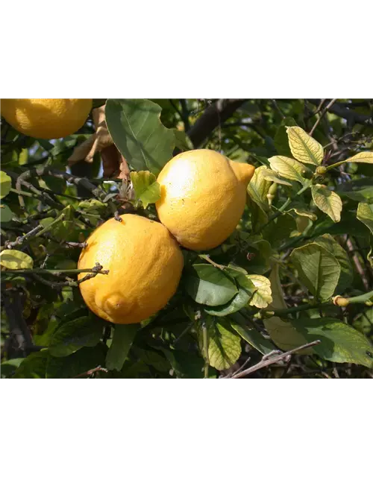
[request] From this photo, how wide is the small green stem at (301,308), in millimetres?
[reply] 4 mm
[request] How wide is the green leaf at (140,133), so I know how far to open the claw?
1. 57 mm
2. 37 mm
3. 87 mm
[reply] 2. 37 mm
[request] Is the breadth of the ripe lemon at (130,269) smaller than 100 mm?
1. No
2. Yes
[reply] 2. Yes
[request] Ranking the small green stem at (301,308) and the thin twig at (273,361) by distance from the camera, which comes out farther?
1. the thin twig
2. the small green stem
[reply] 2. the small green stem
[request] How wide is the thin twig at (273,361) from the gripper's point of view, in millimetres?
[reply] 3 mm
